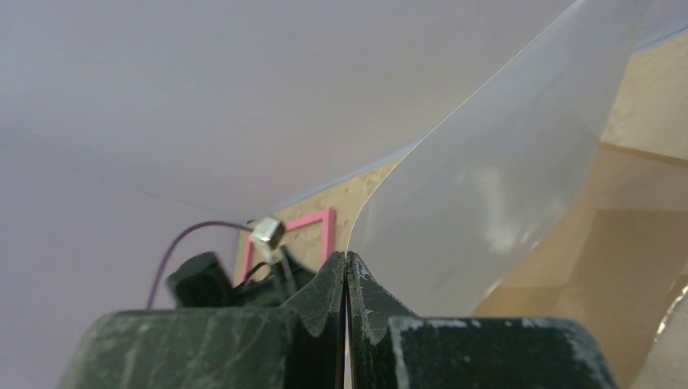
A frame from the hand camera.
[request] Who is nearer to the camera, the spot at <658, 336> or the spot at <123, 164>? Return JSON.
[reply] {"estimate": "spot at <658, 336>"}
[request] If you stretched a string from the spot at <98, 85> straight to the spot at <267, 239>, how long would it be in cm? Return JSON.
[reply] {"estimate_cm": 39.3}
[request] Ranking the spot at <596, 273> and the spot at <270, 63> by distance from the camera, which comes out farther? Return JSON.
[reply] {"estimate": "spot at <270, 63>"}
[request] Can you tell how far the spot at <98, 85> is from the camera in cm? Return JSON.
[reply] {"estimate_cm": 57.6}
